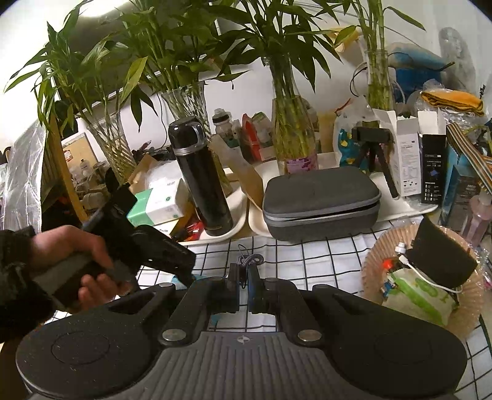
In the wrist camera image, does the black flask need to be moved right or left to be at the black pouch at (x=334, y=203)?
Right
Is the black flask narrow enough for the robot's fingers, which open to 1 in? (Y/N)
N
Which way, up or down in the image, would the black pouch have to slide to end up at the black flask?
Up
